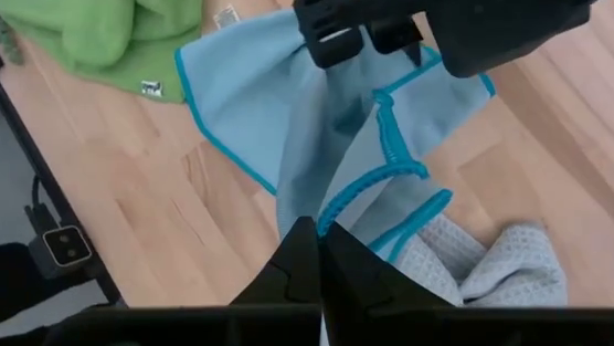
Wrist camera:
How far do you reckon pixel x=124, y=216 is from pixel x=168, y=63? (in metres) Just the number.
0.179
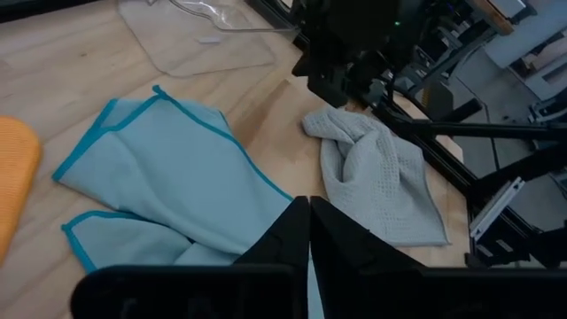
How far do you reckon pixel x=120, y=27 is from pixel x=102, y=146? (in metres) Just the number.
0.199
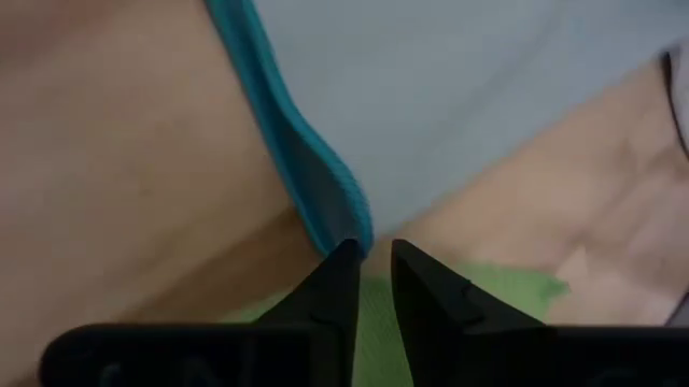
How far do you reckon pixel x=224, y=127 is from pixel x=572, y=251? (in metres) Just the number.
0.239
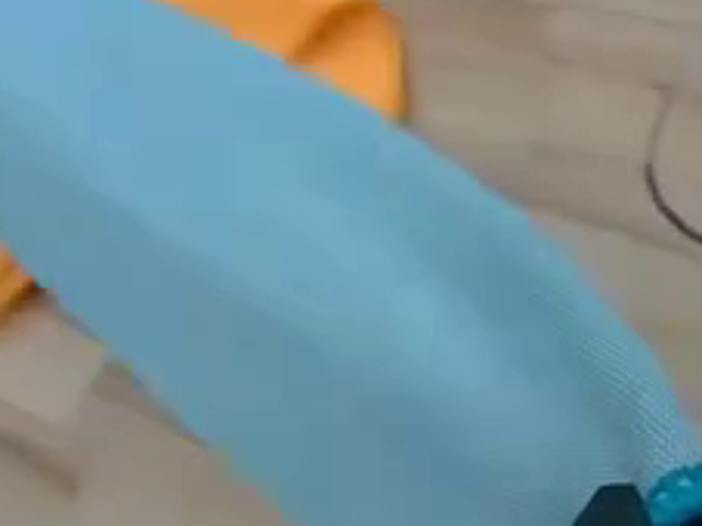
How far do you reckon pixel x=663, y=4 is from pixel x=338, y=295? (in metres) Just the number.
0.335
